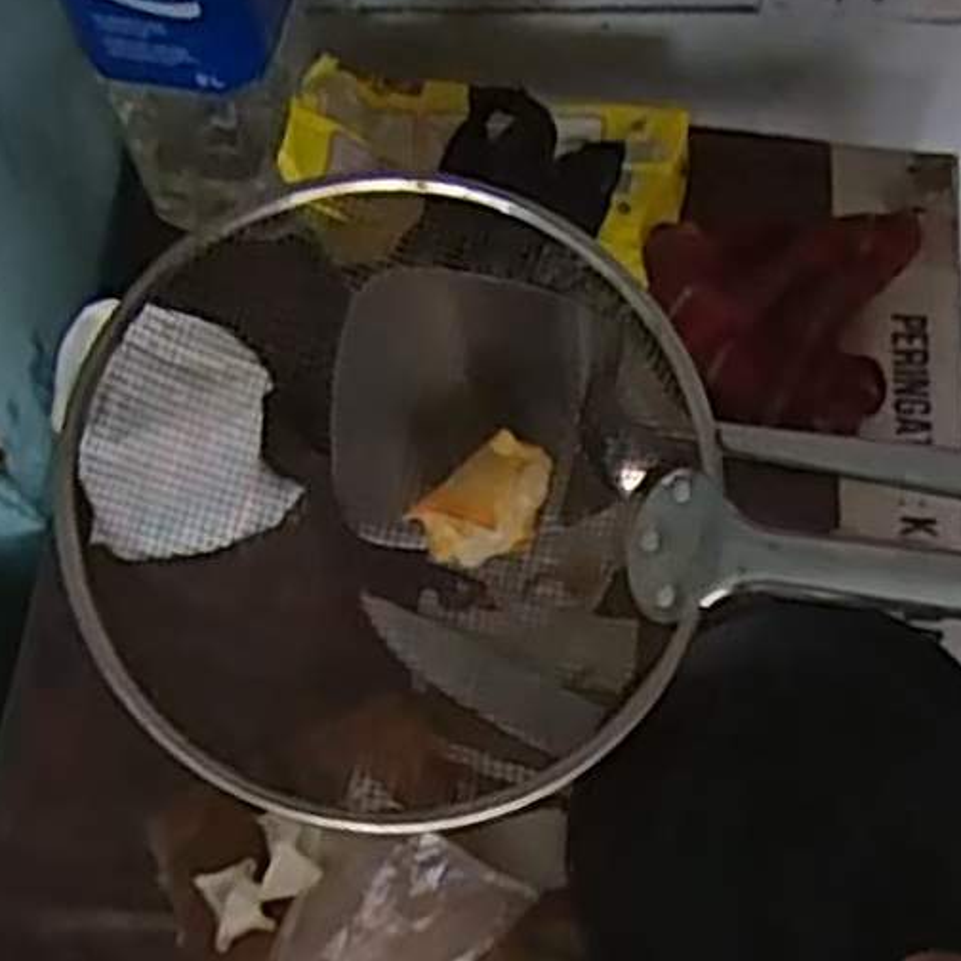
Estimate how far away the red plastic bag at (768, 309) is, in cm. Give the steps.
Edge pixels: (646, 249), (919, 249)
Real span ≈ 15.1 cm
Apparent span = 919 - 646 = 273 px
Focal length ≈ 1380 px
Distance from the camera = focal length × real span / apparent span = 1380 × 15.1 / 273 = 76.3 cm
